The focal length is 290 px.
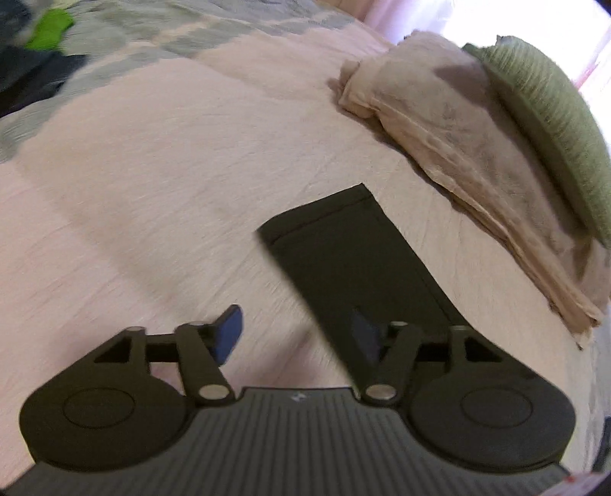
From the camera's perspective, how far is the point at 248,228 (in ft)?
0.681

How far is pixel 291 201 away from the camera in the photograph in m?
0.239

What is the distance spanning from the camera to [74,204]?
0.521ft

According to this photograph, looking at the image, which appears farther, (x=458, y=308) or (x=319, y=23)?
(x=319, y=23)

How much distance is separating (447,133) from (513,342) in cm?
29.7

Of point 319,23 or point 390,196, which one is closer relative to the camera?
point 390,196

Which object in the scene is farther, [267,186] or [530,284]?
[530,284]

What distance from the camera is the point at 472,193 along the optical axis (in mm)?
350

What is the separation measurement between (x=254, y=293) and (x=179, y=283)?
0.050m

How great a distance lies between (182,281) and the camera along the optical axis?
0.168 meters

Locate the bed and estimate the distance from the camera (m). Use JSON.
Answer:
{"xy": [152, 182], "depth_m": 0.195}

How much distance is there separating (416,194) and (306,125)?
161 mm

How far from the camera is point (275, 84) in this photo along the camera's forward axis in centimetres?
34.4

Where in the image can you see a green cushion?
[550, 114]

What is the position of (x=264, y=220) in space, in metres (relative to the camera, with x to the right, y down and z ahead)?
(-0.026, -0.019, 0.218)

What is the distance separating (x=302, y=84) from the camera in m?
0.373

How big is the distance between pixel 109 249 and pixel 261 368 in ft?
0.409

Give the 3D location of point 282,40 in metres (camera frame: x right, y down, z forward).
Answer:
(-0.030, -0.413, 0.458)

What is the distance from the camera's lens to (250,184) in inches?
9.13
